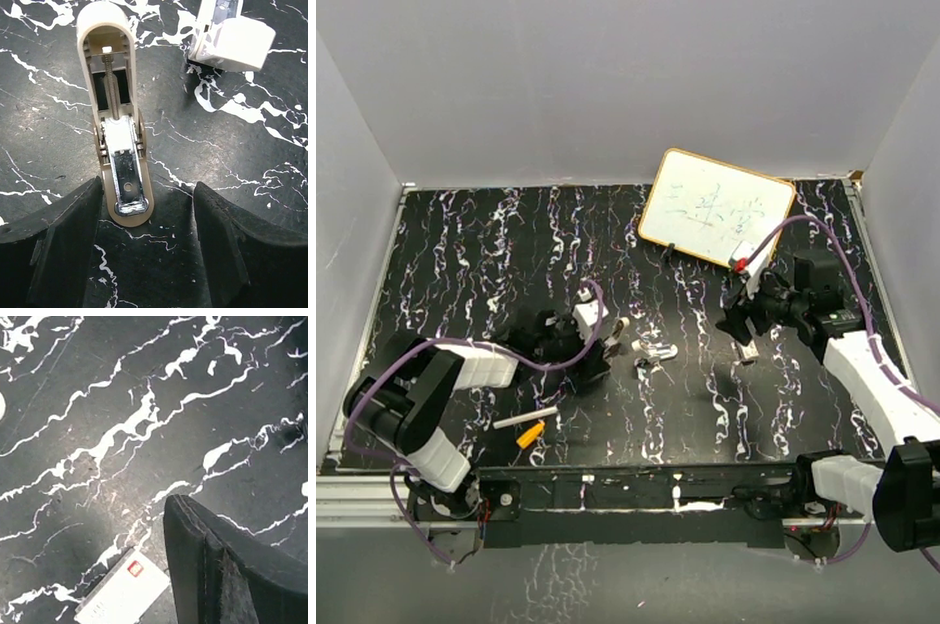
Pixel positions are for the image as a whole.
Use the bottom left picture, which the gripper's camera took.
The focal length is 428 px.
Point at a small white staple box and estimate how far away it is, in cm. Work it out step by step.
Position in the image: (123, 597)
Edge pixels: (104, 576), (144, 611)
Apparent size = sqrt((144 - 104)**2 + (611 - 576)**2) = 53 px
True size ~ 3.2 cm
Distance = focal length * true size / apparent size = 428 * 3.2 / 53 = 25.8 cm
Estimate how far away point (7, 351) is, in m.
0.299
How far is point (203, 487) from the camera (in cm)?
29.6
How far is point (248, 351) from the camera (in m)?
0.313
